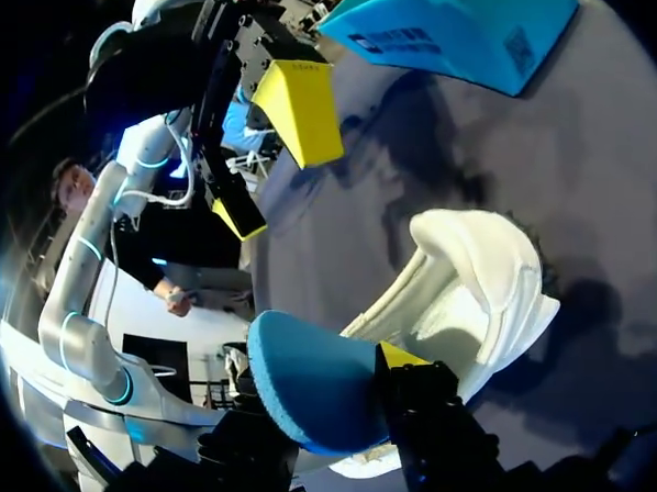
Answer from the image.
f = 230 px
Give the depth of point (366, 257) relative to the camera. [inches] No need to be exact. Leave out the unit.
11
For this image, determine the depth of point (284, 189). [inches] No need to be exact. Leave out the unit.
23
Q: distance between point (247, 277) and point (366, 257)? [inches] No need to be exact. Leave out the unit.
101
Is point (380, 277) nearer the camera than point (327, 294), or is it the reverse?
point (380, 277)
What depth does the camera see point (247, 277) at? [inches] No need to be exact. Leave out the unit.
103
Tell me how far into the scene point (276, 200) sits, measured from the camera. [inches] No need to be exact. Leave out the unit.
25
